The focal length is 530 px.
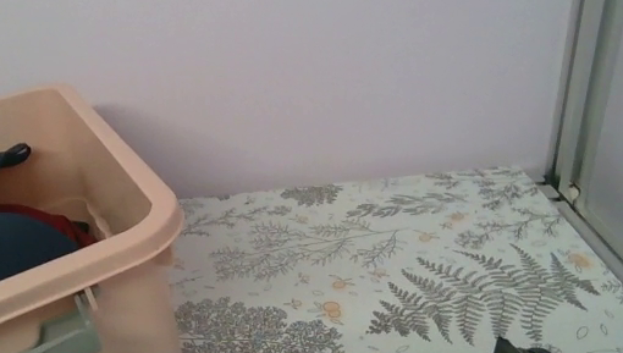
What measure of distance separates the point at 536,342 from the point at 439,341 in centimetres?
5.7

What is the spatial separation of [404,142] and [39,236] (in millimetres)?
351

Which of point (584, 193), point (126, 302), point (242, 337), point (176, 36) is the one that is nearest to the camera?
point (126, 302)

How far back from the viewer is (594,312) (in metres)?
0.354

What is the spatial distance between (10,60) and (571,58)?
0.489 meters

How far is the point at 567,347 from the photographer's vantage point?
12.97 inches

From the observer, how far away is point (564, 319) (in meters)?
0.349

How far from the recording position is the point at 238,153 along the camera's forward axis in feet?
1.673

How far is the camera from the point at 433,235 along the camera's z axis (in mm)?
440

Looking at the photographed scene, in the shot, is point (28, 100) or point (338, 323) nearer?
point (338, 323)

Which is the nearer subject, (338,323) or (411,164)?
(338,323)

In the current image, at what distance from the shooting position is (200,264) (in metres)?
0.425

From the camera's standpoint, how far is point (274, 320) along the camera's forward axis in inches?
14.29

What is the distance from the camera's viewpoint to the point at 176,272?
41.7cm

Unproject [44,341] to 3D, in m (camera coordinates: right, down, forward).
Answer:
(-0.109, 0.067, 0.199)

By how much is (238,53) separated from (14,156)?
8.16 inches

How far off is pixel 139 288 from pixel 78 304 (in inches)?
1.17

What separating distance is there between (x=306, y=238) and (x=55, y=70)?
0.270 meters

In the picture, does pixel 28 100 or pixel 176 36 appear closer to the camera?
pixel 28 100

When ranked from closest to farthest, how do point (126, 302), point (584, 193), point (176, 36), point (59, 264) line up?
point (59, 264) → point (126, 302) → point (176, 36) → point (584, 193)

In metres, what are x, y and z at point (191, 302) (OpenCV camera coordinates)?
(-0.092, 0.095, 0.385)

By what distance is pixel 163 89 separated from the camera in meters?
0.470

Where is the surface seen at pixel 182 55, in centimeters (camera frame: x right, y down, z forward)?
(-11.5, -10.6, 45.6)
